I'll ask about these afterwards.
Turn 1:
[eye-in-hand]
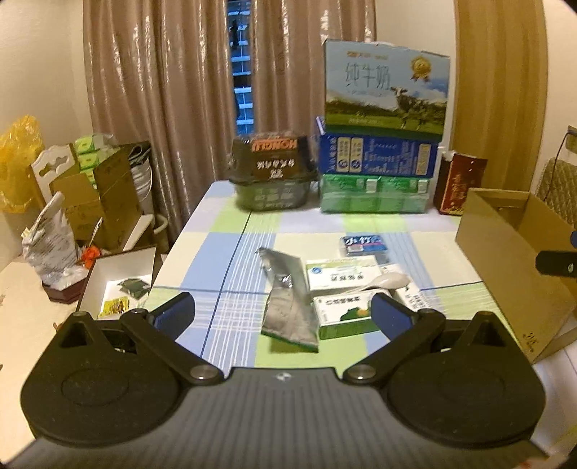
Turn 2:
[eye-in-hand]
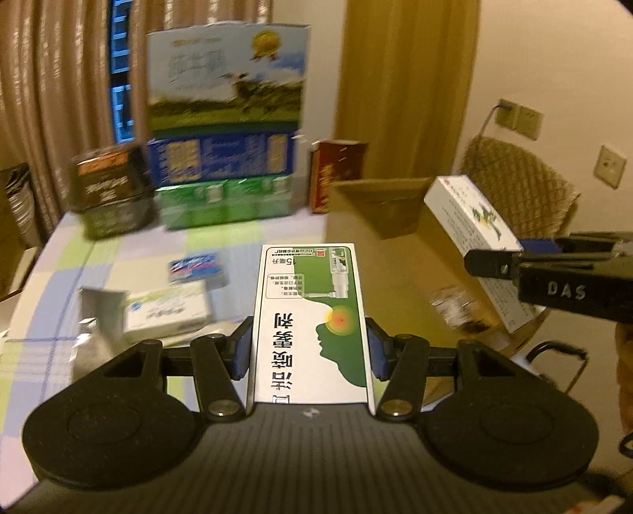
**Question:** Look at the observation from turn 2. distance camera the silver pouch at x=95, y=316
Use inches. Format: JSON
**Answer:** {"answer_in": 11.5}

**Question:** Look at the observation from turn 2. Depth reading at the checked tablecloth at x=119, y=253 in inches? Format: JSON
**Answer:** {"answer_in": 18.6}

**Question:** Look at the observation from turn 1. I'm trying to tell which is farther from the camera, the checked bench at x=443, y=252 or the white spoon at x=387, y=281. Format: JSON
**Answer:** {"answer": "checked bench"}

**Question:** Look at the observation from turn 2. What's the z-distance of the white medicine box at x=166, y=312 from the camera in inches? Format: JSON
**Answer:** {"answer_in": 13.9}

